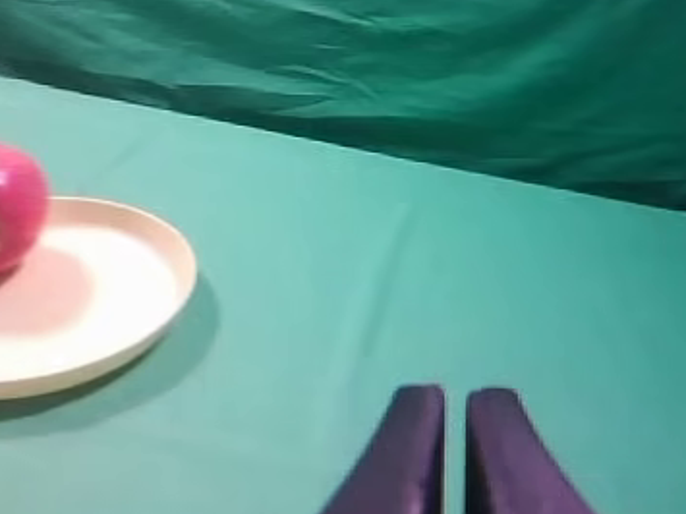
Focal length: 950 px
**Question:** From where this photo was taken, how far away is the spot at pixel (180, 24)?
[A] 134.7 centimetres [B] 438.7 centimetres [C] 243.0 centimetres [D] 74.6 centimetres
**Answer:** D

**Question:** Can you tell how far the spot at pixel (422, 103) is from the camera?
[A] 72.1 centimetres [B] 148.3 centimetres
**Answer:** A

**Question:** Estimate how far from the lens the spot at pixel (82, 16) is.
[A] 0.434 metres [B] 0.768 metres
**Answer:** B

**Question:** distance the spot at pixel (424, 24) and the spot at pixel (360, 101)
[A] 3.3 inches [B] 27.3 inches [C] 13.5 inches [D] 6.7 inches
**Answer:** A

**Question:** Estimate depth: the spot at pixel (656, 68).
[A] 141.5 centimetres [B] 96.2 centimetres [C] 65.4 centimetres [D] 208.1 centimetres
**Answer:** C

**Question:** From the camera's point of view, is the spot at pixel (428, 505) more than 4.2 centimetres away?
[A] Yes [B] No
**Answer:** A

